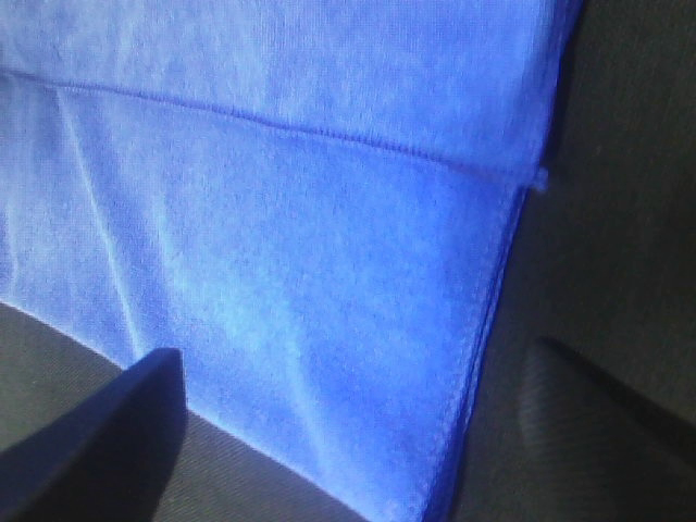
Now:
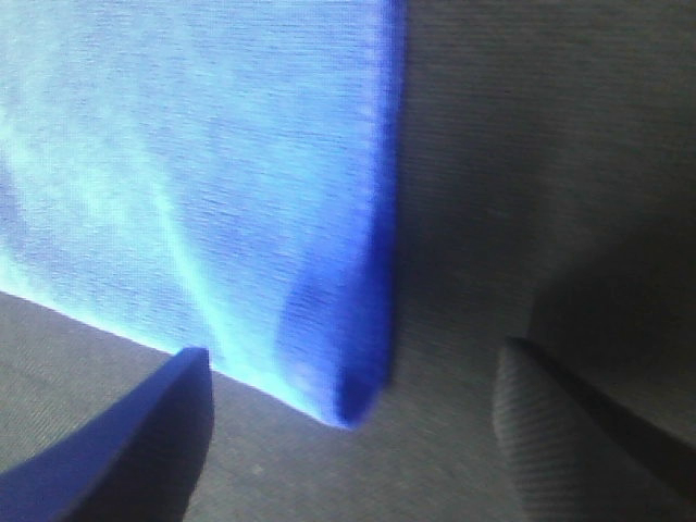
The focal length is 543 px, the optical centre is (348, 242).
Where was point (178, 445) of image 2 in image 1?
on the gripper
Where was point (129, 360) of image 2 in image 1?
[235, 463]
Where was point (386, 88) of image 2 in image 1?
[474, 332]
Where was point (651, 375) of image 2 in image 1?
out of view
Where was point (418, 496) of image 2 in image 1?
out of view
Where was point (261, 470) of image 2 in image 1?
out of view
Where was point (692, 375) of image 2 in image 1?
out of view
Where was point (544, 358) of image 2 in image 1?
on the gripper
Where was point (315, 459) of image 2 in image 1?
out of view
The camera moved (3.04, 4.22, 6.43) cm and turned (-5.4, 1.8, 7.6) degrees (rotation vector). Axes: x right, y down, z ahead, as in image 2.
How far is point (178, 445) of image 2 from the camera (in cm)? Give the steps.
In image 1: it moves with the camera, so can't triangulate
Depth: about 9.9 cm
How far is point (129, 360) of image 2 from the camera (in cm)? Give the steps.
In image 1: (235, 463)
Lens distortion: small
Corrected for the turn = (235, 463) rotated by (5.4, -1.8, -7.6) degrees = (247, 420)
Parallax in x = 247 - 129 = 118 px
Pixels from centre = 247 - 348 = -101 px
Depth = (focal length * move right - pixels from centre * move ahead) / parallax = (543 * 3.04 - (-101) * 6.43) / 118 = (1650.72 - (-649.43)) / 118 = 2300.15 / 118 = 19.5 cm
